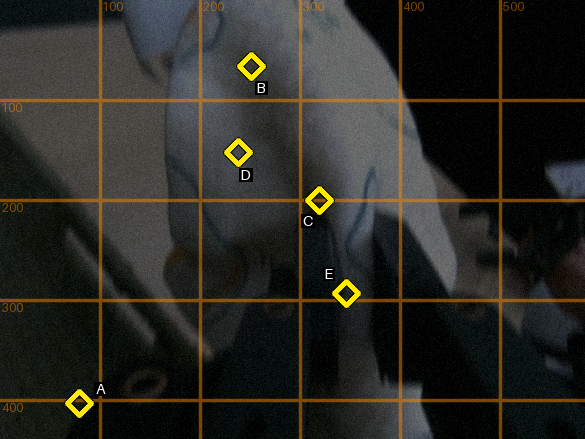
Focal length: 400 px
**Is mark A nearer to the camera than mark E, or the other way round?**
mark E

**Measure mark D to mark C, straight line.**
2.9 cm

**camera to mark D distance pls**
11.0 cm

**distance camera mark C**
9.7 cm

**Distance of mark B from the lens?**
10.0 cm

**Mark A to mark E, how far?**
23.0 cm

